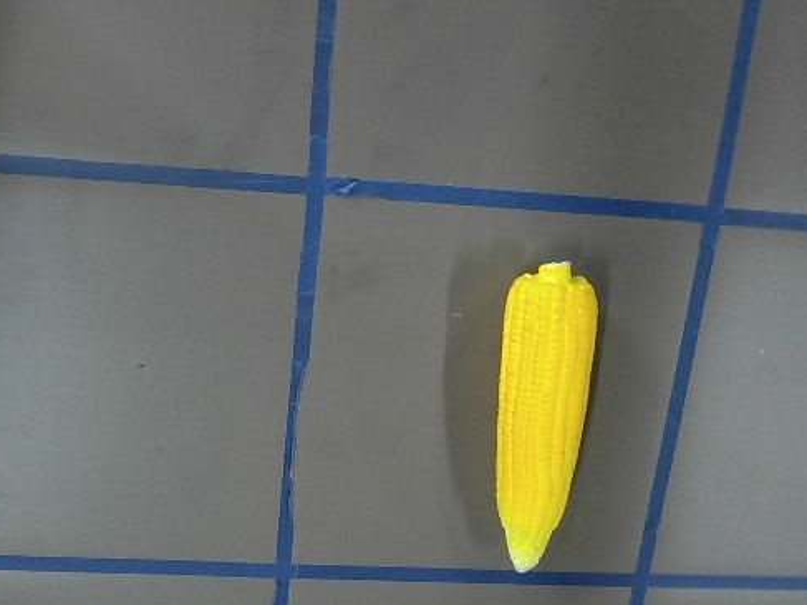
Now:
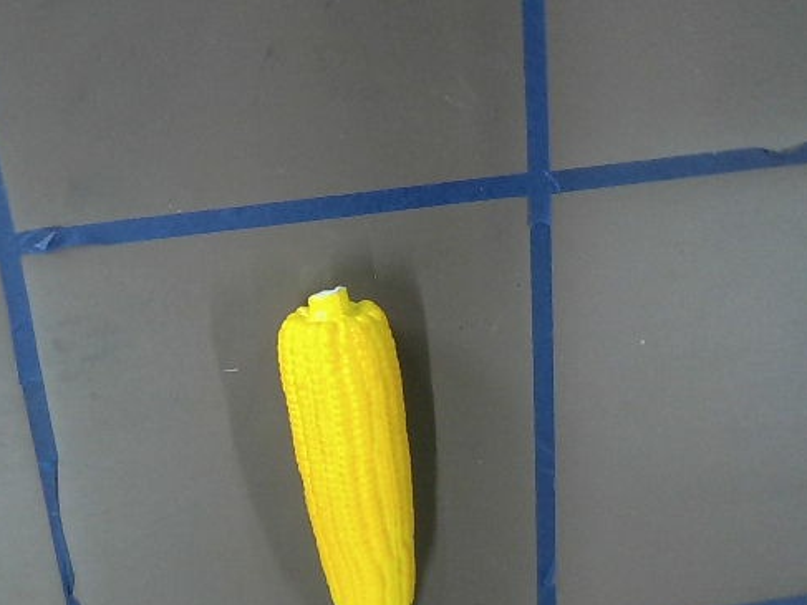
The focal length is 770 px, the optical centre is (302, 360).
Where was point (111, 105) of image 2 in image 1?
[422, 96]
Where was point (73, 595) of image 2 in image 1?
[289, 474]
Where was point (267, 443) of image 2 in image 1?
[468, 377]
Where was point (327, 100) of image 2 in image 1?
[577, 123]
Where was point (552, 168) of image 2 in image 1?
[726, 205]
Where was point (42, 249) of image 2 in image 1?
[342, 193]
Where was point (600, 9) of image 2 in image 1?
[784, 95]
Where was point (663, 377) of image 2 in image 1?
[772, 381]
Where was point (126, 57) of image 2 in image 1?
[442, 63]
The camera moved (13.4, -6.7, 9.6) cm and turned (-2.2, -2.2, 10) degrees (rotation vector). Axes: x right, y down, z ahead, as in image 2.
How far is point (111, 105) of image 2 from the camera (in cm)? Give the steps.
Match in image 1: (422, 96)
Lens distortion: small
With the camera's turn undone = (422, 96) rotated by (2.2, 2.2, -10) degrees = (403, 41)
Disparity in x = 403 - 111 = 292 px
Pixels from centre = 403 - 302 = 101 px
Depth = (focal length * move right - pixels from centre * move ahead) / disparity = (770 * 13.4 - 101 * 9.6) / 292 = (10318 - 969.6) / 292 = 9348.4 / 292 = 32.0 cm
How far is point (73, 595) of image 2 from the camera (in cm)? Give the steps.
Match in image 1: (289, 474)
Lens distortion: small
With the camera's turn undone = (289, 474) rotated by (2.2, 2.2, -10) degrees = (336, 442)
Disparity in x = 336 - 73 = 263 px
Pixels from centre = 336 - 302 = 34 px
Depth = (focal length * move right - pixels from centre * move ahead) / disparity = (770 * 13.4 - 34 * 9.6) / 263 = (10318 - 326.4) / 263 = 9991.6 / 263 = 38.0 cm
